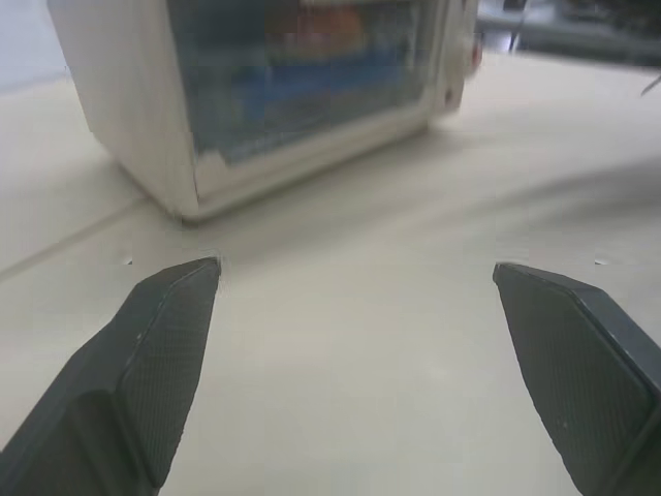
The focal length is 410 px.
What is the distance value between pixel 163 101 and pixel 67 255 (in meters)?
0.122

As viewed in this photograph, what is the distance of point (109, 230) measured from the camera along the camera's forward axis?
28.1cm

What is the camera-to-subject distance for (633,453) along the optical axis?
5.9 centimetres

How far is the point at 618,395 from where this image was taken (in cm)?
6.1

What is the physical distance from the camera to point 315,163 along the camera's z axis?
31.9 cm

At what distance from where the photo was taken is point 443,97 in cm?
38.4

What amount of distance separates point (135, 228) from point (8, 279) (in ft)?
0.256

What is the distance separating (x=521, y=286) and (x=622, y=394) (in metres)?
0.033

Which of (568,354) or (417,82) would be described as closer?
(568,354)

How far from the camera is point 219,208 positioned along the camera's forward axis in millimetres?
279

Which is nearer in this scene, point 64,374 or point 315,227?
point 64,374

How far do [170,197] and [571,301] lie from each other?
0.817 ft

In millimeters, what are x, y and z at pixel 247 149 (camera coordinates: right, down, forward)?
(-55, -66, 269)

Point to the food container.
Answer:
[300, 79]

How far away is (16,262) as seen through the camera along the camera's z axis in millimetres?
254

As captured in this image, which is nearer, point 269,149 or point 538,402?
point 538,402

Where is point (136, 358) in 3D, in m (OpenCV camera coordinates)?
(-0.029, 0.016, 0.061)

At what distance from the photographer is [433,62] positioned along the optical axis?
35.2 centimetres
